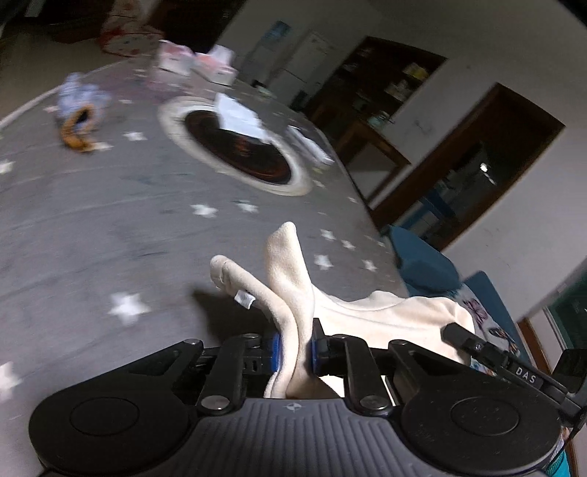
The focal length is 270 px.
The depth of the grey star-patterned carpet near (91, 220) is 18.0 cm.
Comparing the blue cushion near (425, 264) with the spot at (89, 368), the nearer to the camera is the spot at (89, 368).
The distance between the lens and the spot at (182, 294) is 20.1 cm.
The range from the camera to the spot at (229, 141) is 44.5 cm.
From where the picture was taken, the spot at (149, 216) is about 22.6 cm away.
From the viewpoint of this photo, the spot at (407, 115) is 253.7 cm away.
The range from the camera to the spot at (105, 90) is 30.3 cm.
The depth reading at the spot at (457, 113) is 199.4 cm.
